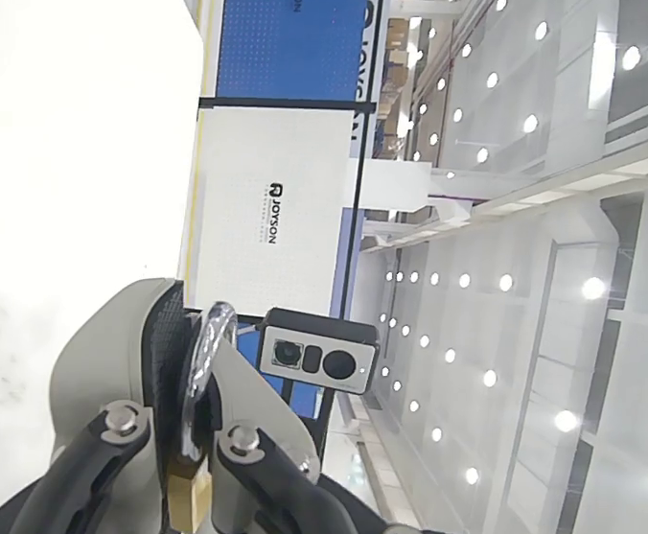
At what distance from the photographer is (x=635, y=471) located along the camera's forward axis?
5092 mm

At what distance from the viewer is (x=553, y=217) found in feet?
22.063

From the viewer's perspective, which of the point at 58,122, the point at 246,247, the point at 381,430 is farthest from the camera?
the point at 381,430

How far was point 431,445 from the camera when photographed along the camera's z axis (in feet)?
24.083

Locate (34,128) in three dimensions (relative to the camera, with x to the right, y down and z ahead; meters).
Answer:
(-0.177, -0.090, 0.260)

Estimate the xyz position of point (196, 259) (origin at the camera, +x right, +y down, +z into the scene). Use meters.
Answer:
(-0.866, -0.066, 3.145)

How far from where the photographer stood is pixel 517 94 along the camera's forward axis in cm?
707.1

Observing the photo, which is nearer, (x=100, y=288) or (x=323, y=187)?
(x=100, y=288)

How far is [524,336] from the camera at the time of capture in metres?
6.578

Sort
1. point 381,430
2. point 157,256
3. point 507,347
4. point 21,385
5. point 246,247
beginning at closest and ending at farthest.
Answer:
point 21,385 → point 157,256 → point 246,247 → point 507,347 → point 381,430

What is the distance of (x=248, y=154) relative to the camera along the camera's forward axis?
313.5 centimetres

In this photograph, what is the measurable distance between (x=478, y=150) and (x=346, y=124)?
4.895 metres

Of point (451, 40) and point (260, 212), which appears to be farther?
point (451, 40)

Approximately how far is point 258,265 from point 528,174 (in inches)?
194.24

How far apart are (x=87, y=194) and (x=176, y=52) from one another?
267mm

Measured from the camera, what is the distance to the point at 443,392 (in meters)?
7.403

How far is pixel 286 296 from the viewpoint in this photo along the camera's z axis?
3146 mm

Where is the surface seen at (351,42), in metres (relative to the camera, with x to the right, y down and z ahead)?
(0.150, -1.376, 3.119)

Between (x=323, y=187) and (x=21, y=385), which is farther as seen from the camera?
(x=323, y=187)

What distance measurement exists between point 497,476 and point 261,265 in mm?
4954

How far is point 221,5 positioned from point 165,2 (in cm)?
300.8

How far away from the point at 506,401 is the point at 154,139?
6785 millimetres

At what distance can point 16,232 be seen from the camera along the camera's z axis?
250mm
